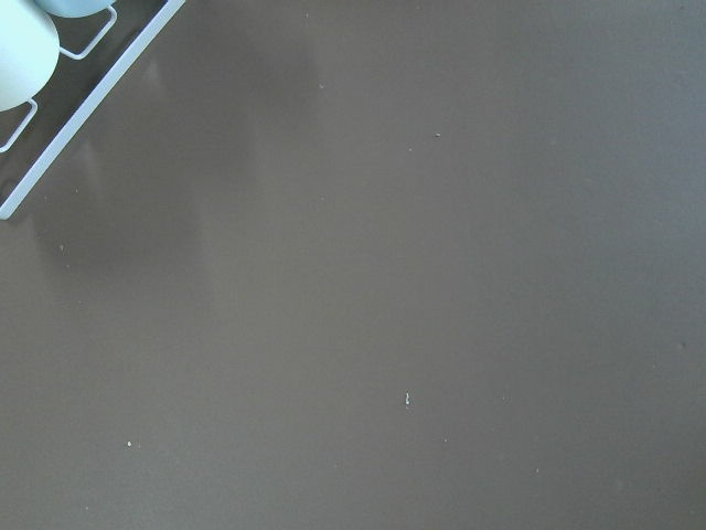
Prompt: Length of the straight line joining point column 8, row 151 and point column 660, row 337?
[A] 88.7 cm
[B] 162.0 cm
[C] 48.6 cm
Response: C

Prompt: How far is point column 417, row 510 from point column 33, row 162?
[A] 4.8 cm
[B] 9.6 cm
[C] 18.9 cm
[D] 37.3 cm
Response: D

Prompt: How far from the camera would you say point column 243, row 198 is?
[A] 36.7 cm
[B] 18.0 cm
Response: A

